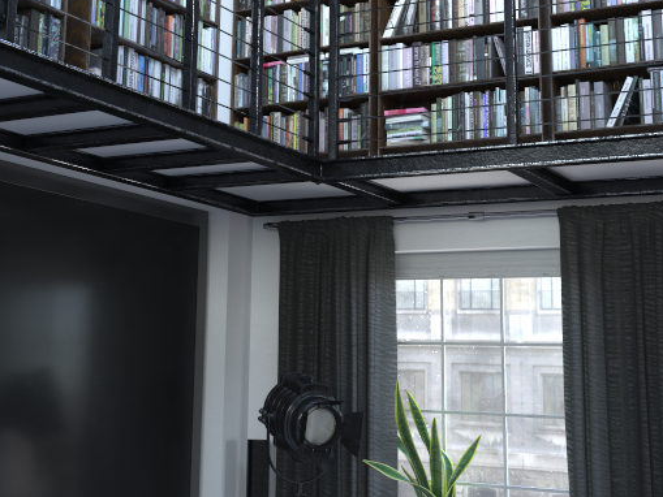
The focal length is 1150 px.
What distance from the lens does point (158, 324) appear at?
5.93 m

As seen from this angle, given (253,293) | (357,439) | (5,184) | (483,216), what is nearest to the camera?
(5,184)

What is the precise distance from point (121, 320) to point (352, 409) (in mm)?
1286

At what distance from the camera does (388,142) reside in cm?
593

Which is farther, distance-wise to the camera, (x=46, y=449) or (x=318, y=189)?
(x=318, y=189)

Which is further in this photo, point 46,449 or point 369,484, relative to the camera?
point 369,484

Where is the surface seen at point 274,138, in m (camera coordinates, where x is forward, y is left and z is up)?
(6.27, 0.31, 0.60)

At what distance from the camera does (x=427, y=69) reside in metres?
5.90

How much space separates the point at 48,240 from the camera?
17.0 feet

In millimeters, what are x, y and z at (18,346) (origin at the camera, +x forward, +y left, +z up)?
(5000, 1358, -430)

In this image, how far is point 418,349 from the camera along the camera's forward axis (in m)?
6.21

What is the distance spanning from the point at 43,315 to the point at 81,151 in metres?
0.75

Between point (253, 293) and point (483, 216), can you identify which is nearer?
point (483, 216)

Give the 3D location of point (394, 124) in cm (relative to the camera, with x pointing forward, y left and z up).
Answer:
(595, -32, 64)

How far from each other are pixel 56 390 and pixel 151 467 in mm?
845

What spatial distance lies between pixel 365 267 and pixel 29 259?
1.84 metres

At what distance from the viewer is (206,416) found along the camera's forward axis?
6292 millimetres

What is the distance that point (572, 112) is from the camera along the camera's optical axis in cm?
555

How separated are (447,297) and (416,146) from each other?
0.83 metres

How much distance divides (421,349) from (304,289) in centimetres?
68

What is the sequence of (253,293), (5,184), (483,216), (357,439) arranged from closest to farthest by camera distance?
1. (5,184)
2. (357,439)
3. (483,216)
4. (253,293)

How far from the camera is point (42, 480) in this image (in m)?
5.13

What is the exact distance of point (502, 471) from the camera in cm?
595
